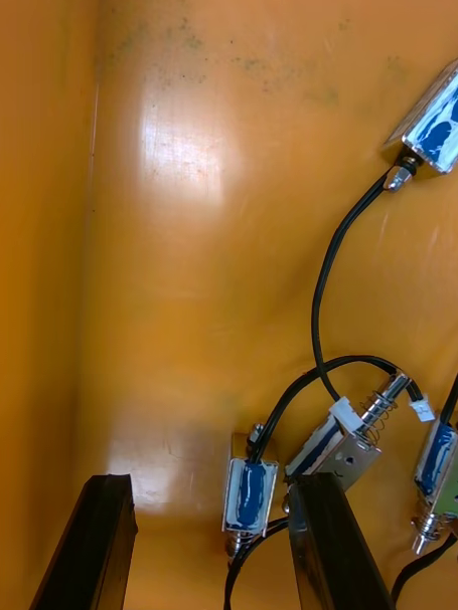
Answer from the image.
1. is point (294, 465) nearer to camera compared to point (288, 94)
Reply YES or NO.
NO
2. How far from the camera would you say point (159, 408) is, in millimetres? Roughly is fine.
136
3. How far does the camera sit from point (94, 119), in millimetres? Roughly is fine.
114
4. What's the distance from my viewpoint to point (368, 129), in millimetres? Roughly is fine.
115
5. how far point (288, 94) from point (94, 119)
(in millimetres) Roughly is fine.
57
6. Next, the distance between point (165, 397) and point (390, 588). (in millimetres) Roughly is fine.
116
7. I want to know how far point (294, 465) is from point (159, 408). (in millimetres) Roughly is fine.
51
